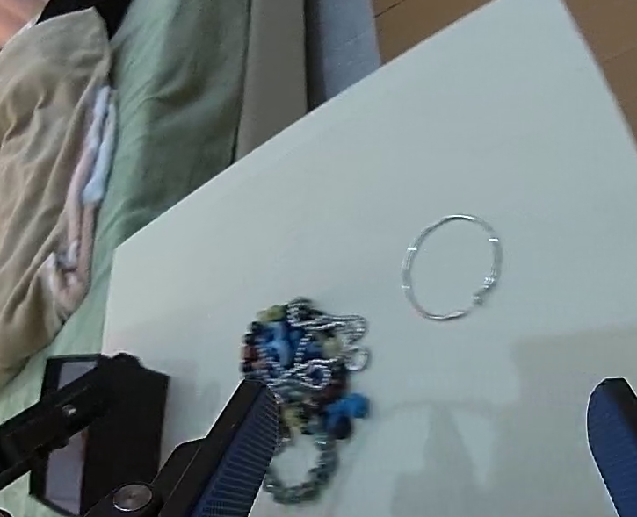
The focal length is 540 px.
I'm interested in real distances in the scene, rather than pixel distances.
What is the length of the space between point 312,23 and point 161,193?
90.1 centimetres

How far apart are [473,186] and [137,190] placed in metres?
0.442

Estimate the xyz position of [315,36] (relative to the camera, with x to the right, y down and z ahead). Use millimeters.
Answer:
(-23, -554, 1281)

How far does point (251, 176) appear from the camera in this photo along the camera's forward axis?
384 millimetres

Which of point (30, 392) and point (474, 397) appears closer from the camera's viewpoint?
point (474, 397)

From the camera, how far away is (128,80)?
2.404 ft

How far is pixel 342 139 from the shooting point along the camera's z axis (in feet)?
1.083

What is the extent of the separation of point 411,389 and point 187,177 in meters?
0.499

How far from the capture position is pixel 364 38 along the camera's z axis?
1.143m

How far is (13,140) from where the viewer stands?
2.365 feet

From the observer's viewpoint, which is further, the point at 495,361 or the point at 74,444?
the point at 74,444

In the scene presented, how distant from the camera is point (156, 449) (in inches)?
13.75

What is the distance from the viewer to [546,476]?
0.176 meters

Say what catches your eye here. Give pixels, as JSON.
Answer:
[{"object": "bangle", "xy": [452, 263]}]

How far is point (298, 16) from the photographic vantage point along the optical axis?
3.699ft

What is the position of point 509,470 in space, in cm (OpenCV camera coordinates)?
(7.0, 8.3, 18.8)

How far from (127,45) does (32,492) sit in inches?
28.02

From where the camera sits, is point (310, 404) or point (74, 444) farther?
point (74, 444)
